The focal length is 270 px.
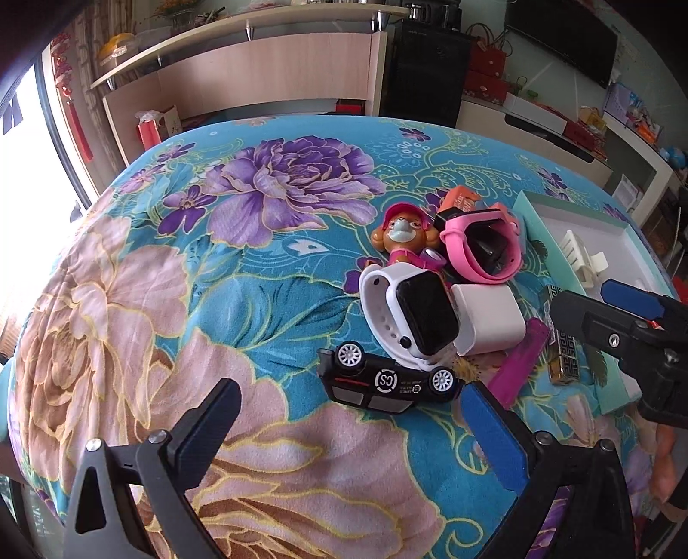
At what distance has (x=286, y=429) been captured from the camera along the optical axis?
0.123 metres

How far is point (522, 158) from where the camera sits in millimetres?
325

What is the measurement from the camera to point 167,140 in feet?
1.107

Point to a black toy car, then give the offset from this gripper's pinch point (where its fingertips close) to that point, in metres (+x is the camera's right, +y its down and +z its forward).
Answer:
[387,380], offset (0.017, -0.001, -0.019)

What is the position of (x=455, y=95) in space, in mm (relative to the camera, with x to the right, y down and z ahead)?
(497, -976, 879)

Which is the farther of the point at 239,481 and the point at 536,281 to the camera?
the point at 536,281

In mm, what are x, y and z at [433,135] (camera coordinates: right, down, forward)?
(125, -251, 321)

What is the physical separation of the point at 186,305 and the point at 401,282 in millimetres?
142

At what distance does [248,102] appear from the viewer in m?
1.062

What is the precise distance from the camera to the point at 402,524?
97 millimetres

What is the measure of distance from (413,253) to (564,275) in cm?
14.2

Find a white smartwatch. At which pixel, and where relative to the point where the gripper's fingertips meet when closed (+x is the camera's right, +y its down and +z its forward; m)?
(408, 314), offset (0.026, -0.030, -0.017)

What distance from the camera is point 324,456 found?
117 mm

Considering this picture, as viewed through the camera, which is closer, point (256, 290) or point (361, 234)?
point (256, 290)

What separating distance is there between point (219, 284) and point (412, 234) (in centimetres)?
13.5

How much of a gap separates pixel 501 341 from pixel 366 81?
1.427 meters

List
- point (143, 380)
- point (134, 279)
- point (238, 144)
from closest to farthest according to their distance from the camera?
point (143, 380) → point (134, 279) → point (238, 144)

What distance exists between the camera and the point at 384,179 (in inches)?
9.77

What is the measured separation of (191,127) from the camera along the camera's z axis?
3.288 ft
